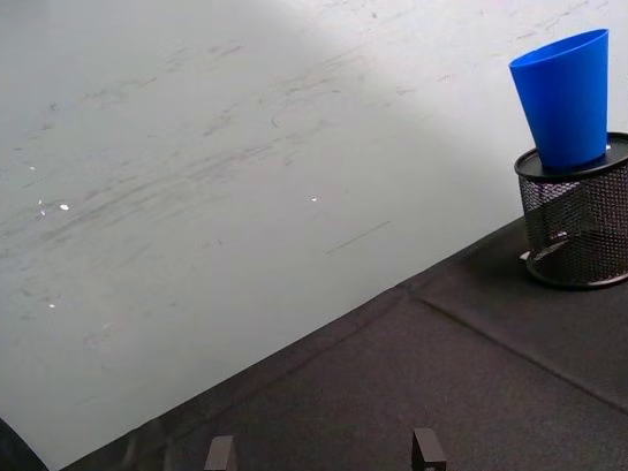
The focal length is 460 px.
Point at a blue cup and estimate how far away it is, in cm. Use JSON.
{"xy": [561, 80], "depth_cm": 30.4}
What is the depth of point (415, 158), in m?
0.73
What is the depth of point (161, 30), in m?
0.57
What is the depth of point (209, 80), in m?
0.60
